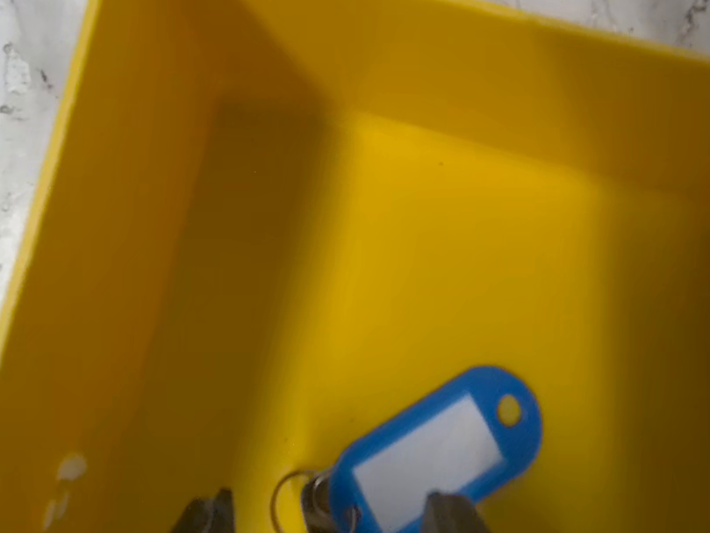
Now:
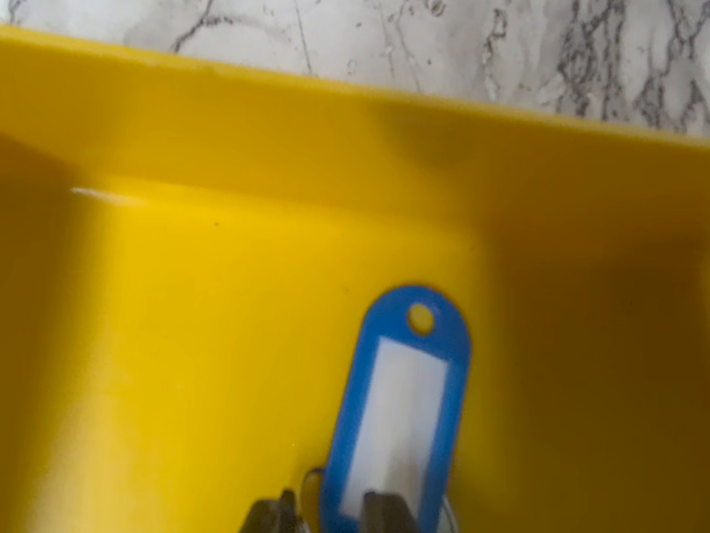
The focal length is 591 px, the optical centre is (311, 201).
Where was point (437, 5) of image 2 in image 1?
out of view
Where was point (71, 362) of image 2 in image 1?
[319, 249]
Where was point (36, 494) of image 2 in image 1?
[290, 346]
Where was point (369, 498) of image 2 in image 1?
on the gripper
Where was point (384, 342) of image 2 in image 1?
moved
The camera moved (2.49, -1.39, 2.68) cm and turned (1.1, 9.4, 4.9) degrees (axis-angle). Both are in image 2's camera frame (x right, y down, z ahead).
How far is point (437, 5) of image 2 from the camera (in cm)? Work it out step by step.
In image 1: out of view, so can't triangulate
Depth ≈ 13.6 cm
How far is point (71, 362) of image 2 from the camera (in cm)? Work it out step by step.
In image 1: (319, 249)
Lens distortion: small, but non-square pixels can throw off triangulation
Depth ≈ 10.9 cm
